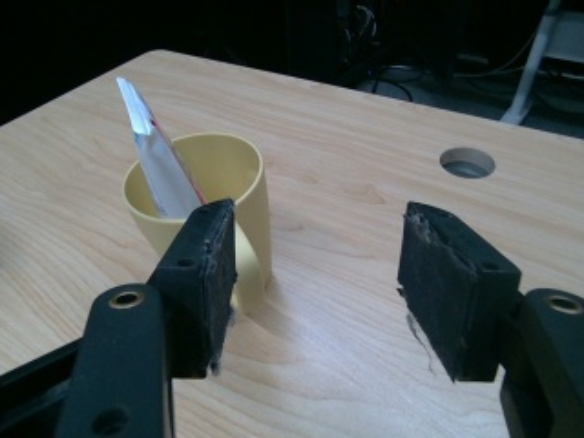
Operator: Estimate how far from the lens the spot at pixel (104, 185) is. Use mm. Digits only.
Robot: 407
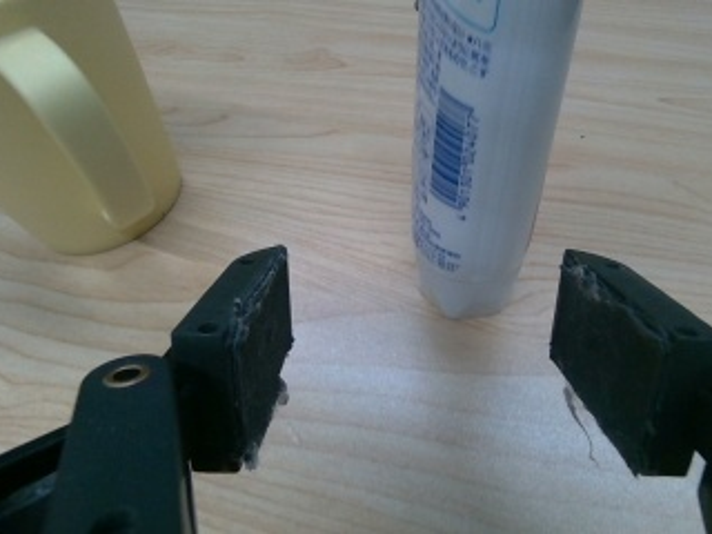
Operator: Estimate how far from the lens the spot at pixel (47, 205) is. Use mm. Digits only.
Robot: 186
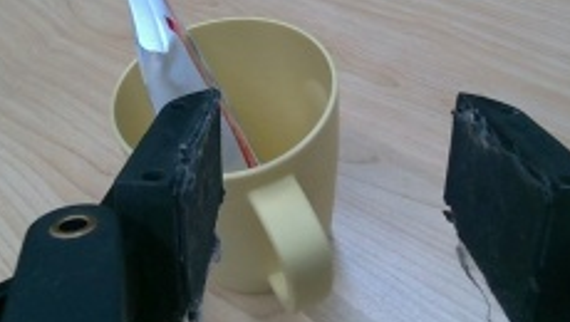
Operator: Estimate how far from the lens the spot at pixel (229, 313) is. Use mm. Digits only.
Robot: 253
